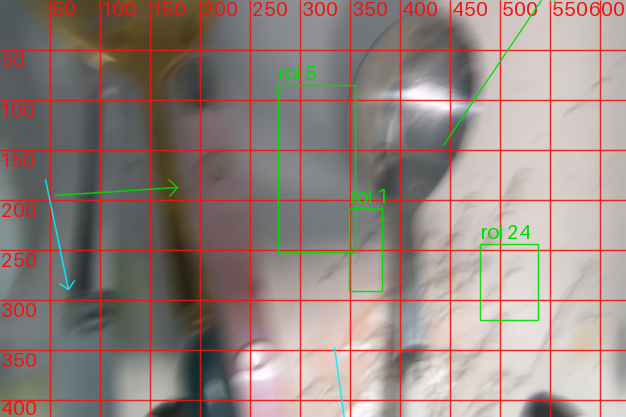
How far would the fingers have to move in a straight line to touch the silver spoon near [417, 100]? 6.5 centimeters
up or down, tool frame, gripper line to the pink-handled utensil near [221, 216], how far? 3.0 centimeters up
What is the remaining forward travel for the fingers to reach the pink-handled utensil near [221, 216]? 2.3 centimeters
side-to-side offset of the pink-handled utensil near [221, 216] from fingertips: 3.2 centimeters left
